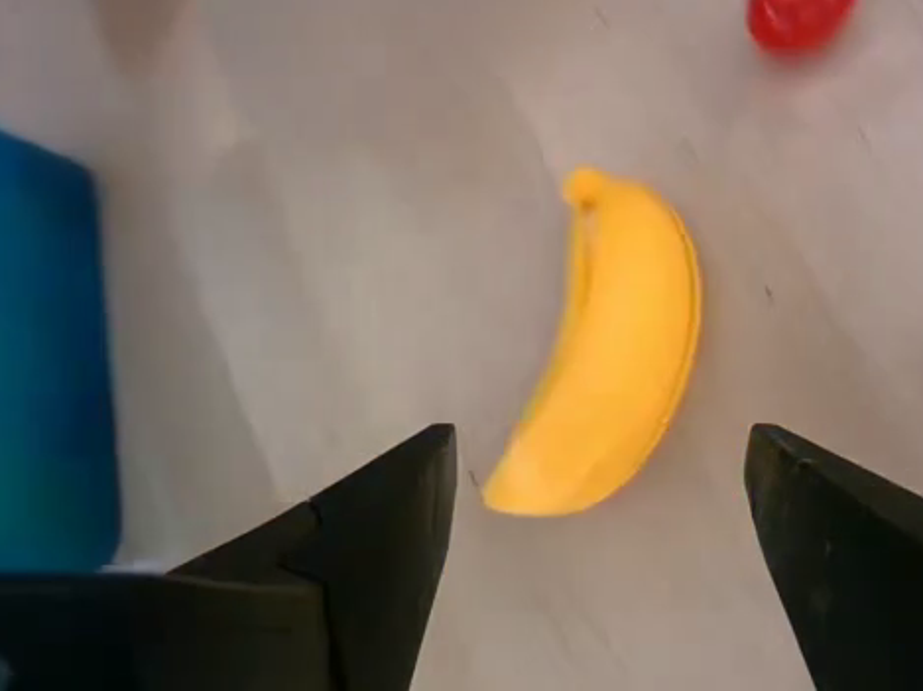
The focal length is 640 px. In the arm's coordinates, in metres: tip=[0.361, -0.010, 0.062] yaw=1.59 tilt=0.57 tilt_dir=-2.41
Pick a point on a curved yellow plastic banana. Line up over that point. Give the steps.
Curved yellow plastic banana: at (593, 424)
Spot straight below the gripper: (672, 433)
Gap right in the picture: about -0.015 m
Gap up in the picture: about 0.002 m
Picture right, in the arm's axes = (cos(yaw), sin(yaw)) = (cos(1.59), sin(1.59)) = (-0.019, 1.000)
Picture up, in the arm's axes = (-sin(yaw), cos(yaw)) = (-1.000, -0.019)
Move = gap right * picture right + gap up * picture up = -0.015 * (-0.019, 1.000) + 0.002 * (-1.000, -0.019) = (-0.002, -0.015) m
Goal = tip + move = (0.361, -0.010) + (-0.002, -0.015) = (0.359, -0.025) m
Length of the move = sqrt((-0.002)^2 + (-0.015)^2) = 0.015 m
Lined up already (within 0.02 m)? 0.015 < 0.02, so yes
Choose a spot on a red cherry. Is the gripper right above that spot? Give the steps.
Red cherry: at (799, 10)
Spot straight below the gripper: (672, 433)
Gap right in the picture: about 0.033 m
Gap up in the picture: about 0.097 m
Picture right, in the arm's axes = (cos(yaw), sin(yaw)) = (cos(1.59), sin(1.59)) = (-0.019, 1.000)
Picture up, in the arm's axes = (-sin(yaw), cos(yaw)) = (-1.000, -0.019)
Move = gap right * picture right + gap up * picture up = 0.033 * (-0.019, 1.000) + 0.097 * (-1.000, -0.019) = (-0.098, 0.031) m
Goal = tip + move = (0.361, -0.010) + (-0.098, 0.031) = (0.263, 0.021) m
Length of the move = sqrt((-0.098)^2 + 0.031^2) = 0.103 m
Lined up (within 0.02 m)? 0.103 >= 0.02, so no
